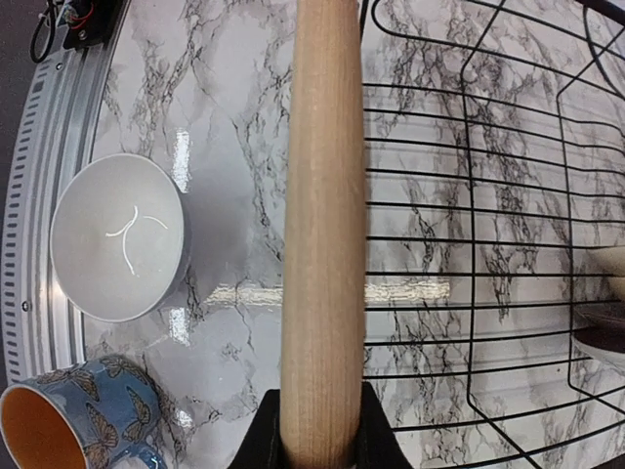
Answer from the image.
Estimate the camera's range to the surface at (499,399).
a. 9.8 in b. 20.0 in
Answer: a
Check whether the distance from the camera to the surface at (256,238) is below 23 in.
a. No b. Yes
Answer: b
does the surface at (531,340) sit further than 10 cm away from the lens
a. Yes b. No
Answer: a
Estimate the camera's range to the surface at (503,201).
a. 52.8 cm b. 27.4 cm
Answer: b
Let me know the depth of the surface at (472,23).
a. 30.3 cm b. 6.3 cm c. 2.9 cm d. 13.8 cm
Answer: a
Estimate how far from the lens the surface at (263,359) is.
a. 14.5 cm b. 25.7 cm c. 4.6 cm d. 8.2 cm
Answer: b
